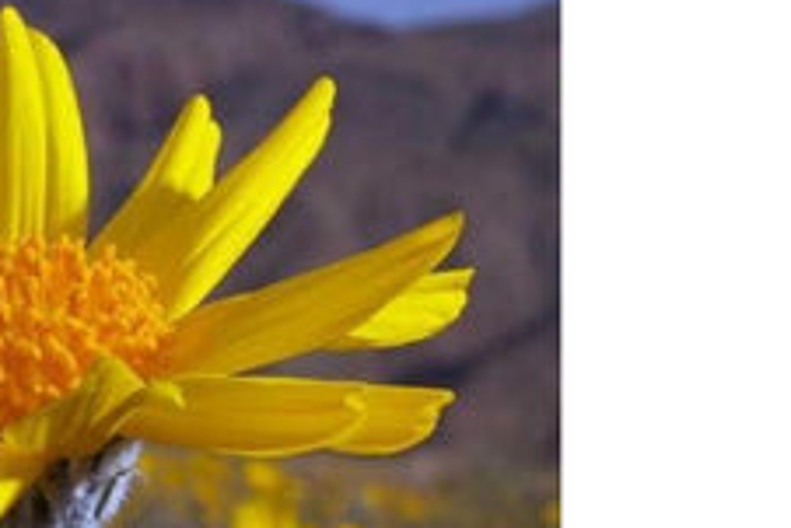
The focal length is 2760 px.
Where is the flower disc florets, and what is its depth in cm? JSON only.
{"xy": [19, 326], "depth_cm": 16.9}
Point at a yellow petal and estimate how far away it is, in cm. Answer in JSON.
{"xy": [306, 305], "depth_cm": 16.8}
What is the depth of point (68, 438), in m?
0.154
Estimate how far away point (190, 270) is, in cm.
18.2
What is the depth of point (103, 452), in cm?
15.8
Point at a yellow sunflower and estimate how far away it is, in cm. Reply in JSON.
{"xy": [19, 316], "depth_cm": 17.0}
